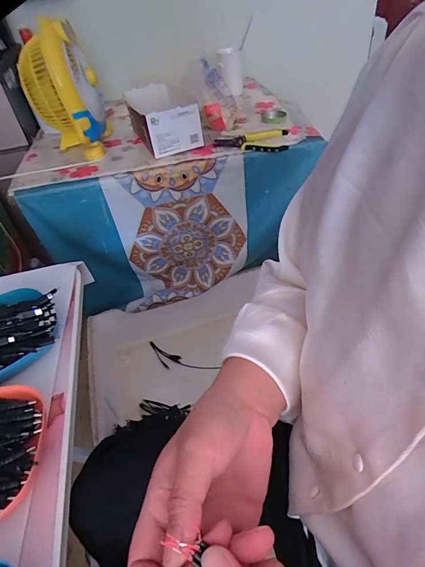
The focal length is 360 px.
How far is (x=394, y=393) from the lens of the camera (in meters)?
0.210

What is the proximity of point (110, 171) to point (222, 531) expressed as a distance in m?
0.757

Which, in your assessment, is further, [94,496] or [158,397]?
[158,397]

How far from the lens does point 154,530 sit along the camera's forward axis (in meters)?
0.223

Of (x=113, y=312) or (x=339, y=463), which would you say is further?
(x=113, y=312)

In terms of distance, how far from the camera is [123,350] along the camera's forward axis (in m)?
1.047

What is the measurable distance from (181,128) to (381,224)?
681mm

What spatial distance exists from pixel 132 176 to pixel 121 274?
300mm

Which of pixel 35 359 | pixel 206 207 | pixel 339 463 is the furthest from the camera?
pixel 206 207

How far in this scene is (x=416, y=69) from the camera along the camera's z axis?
210mm

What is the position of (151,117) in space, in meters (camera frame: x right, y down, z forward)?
(-0.130, -0.354, 0.762)

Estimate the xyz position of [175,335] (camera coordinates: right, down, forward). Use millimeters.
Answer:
(-113, 158, 1093)

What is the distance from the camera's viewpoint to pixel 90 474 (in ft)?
1.311

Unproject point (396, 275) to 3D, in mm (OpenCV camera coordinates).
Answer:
(105, -5, 203)

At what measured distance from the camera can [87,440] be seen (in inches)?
36.42

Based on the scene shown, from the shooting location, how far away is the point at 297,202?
353 millimetres

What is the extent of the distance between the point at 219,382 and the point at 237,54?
115.2 cm

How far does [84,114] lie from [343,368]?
0.789 metres

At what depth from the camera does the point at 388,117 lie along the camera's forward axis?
0.219 metres

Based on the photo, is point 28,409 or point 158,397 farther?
point 158,397

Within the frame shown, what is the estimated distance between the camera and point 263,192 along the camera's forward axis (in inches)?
35.27

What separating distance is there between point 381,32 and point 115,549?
161.9cm

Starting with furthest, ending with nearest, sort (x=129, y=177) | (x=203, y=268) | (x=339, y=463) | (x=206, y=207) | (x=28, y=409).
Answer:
(x=203, y=268) → (x=206, y=207) → (x=129, y=177) → (x=28, y=409) → (x=339, y=463)
